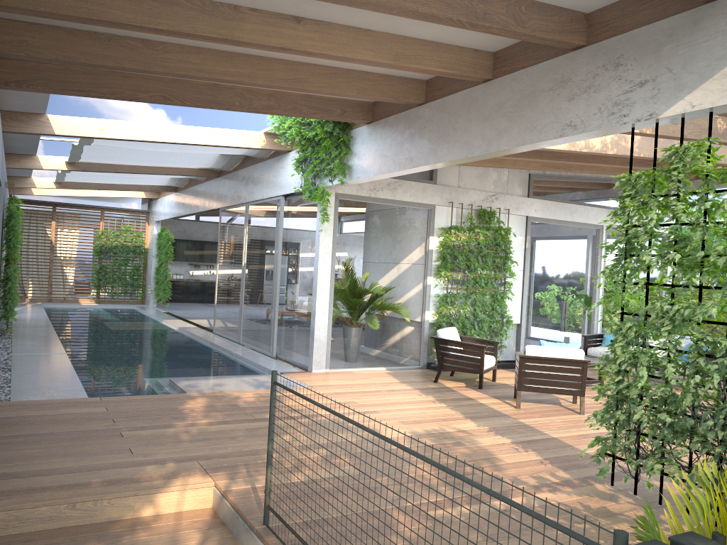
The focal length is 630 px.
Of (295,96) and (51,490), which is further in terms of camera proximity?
(295,96)

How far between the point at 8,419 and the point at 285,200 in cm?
590

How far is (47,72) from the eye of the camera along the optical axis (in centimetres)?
621

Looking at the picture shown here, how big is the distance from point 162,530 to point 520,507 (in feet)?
9.35

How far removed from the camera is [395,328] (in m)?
9.92

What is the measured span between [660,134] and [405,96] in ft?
10.0

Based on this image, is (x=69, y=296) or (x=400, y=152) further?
(x=69, y=296)

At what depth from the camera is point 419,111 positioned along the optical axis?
23.0 ft

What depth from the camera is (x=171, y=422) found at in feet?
19.4

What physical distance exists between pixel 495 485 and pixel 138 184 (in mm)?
14940

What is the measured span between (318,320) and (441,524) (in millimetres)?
5520

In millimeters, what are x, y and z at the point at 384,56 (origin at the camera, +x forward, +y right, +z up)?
(5410, 180, 1858)

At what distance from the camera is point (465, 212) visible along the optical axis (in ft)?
34.4

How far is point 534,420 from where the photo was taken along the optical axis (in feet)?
22.6

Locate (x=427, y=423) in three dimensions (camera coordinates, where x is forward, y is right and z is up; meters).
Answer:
(6.47, 0.66, -1.55)

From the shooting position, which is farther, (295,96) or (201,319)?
(201,319)

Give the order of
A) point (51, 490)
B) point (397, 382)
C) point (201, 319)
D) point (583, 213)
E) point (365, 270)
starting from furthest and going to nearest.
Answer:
point (201, 319), point (583, 213), point (365, 270), point (397, 382), point (51, 490)

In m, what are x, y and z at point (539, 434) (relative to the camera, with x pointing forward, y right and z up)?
(6.25, 1.75, -1.61)

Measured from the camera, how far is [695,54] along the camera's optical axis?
164 inches

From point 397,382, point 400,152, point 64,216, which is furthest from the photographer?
point 64,216

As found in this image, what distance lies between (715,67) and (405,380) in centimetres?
590

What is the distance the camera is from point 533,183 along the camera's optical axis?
1123cm

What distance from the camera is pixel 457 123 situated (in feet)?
21.0
